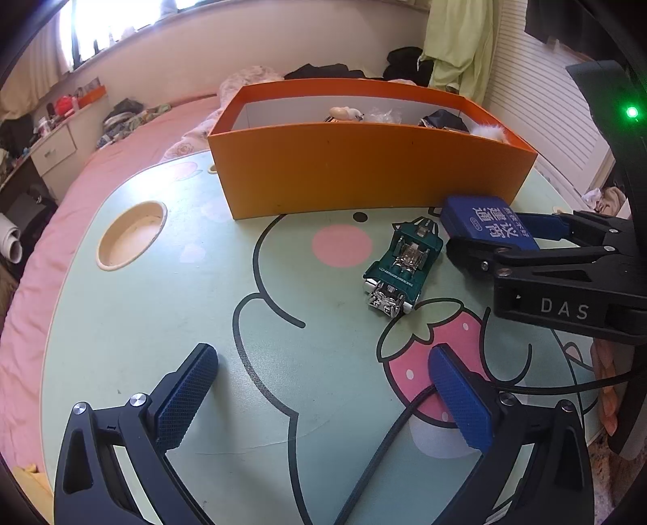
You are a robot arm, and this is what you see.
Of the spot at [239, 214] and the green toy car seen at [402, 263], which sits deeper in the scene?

It would be the spot at [239, 214].

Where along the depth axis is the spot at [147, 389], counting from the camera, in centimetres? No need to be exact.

Estimated at 10 centimetres.

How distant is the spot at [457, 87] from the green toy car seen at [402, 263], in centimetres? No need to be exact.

Approximately 105 centimetres.

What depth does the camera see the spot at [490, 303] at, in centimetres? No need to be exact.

It's roughly 13 centimetres from the lens.

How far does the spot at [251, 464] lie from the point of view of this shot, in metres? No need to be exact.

Maybe 0.08 metres.

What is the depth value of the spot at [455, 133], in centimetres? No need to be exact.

It's roughly 12 centimetres from the lens.

